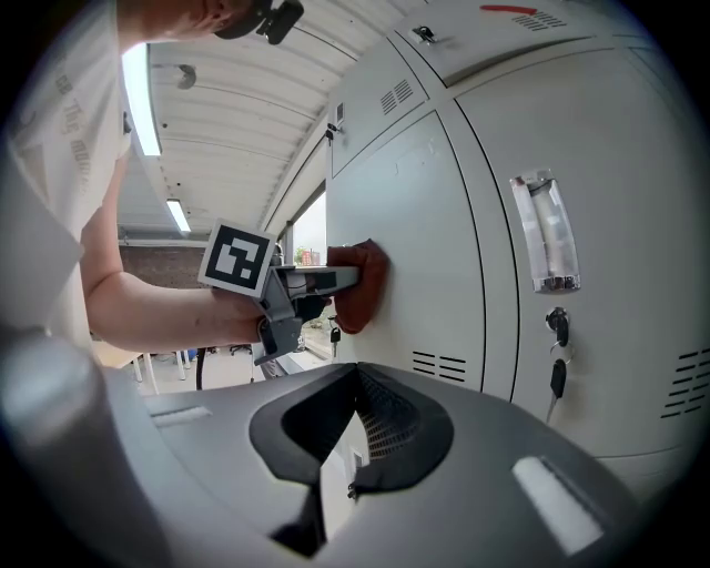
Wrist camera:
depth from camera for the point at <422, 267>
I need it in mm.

around 193 mm

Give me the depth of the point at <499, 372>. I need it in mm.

around 121 mm

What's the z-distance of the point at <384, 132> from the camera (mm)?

around 231 mm

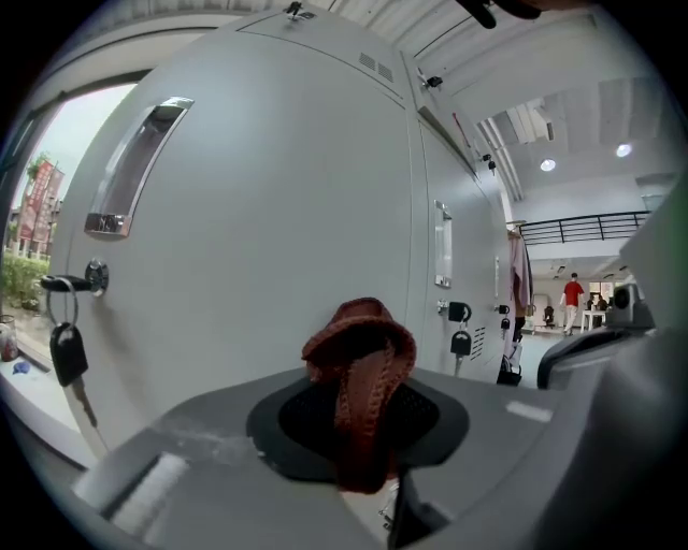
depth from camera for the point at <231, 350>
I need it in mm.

around 75 mm

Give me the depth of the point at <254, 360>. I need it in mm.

around 81 mm

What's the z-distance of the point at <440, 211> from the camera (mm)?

around 181 mm

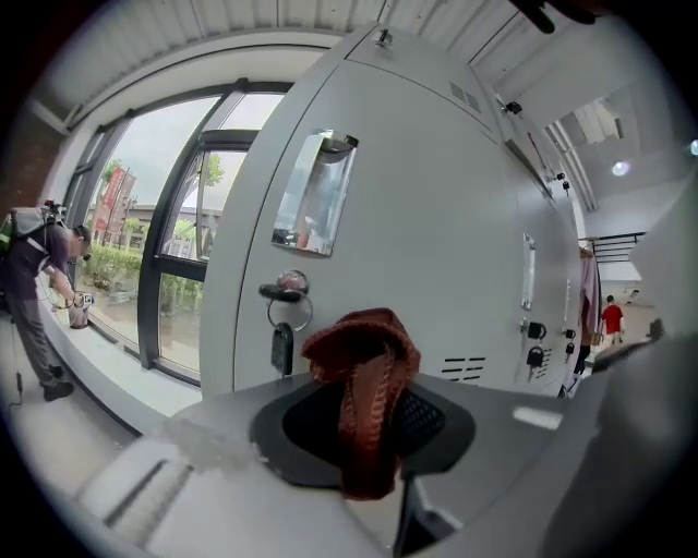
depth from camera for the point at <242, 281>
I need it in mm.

around 99 mm

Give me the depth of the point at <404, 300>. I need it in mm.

around 124 mm

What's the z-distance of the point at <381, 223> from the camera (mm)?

around 120 mm

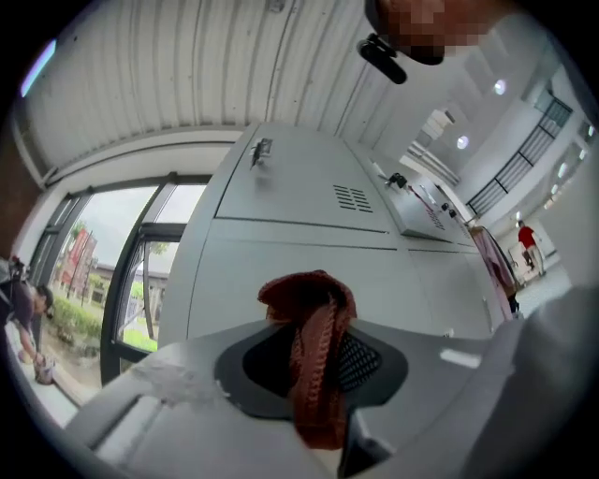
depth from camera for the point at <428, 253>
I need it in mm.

around 220 mm

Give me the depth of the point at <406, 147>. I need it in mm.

around 1111 mm

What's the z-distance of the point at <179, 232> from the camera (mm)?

around 815 mm

